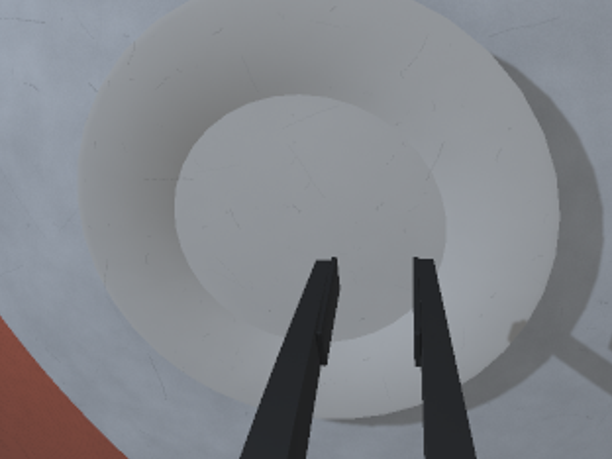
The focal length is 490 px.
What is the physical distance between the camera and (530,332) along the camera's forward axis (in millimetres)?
211

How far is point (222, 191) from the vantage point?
198mm

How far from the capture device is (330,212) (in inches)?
7.64

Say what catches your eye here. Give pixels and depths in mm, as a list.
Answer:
- plate (308,169): 187 mm

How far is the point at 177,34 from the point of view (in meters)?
0.162
